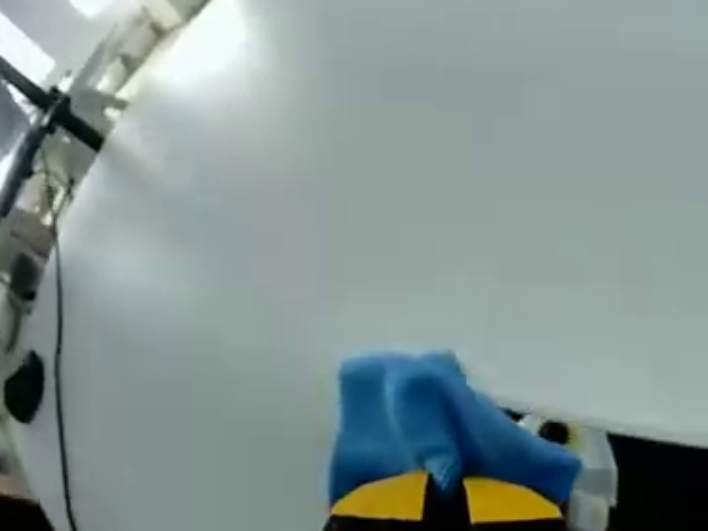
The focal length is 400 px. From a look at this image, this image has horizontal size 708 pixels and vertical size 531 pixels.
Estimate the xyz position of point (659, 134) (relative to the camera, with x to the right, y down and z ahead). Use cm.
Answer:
(13.6, -6.5, 13.9)

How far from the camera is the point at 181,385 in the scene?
8.20 inches

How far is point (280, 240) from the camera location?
212 millimetres

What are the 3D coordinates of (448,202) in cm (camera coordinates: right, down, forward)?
(4.1, -2.8, 17.4)

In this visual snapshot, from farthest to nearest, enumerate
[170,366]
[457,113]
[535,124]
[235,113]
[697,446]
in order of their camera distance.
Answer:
[235,113] > [170,366] > [457,113] > [535,124] > [697,446]

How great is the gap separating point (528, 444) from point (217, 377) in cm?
15.7

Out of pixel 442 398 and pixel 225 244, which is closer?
pixel 442 398

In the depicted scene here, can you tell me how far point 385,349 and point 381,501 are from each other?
0.256 feet

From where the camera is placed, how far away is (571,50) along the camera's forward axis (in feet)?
0.59

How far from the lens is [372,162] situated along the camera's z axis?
0.675 feet

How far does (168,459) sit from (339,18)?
1.148ft

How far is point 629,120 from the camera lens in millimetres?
149

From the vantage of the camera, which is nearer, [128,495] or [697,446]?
[697,446]

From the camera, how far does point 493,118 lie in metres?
0.18

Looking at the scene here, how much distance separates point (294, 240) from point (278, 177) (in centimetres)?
5.1

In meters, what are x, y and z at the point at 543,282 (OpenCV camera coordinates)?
(0.071, 0.006, 0.140)

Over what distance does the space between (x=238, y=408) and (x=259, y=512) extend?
5.2 centimetres

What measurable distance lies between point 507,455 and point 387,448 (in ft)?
0.12

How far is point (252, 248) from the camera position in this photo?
0.725 ft

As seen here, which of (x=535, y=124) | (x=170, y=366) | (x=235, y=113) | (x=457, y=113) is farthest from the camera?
(x=235, y=113)

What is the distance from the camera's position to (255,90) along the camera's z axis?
0.30 meters

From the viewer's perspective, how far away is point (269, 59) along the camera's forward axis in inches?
12.63

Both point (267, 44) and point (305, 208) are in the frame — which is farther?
point (267, 44)
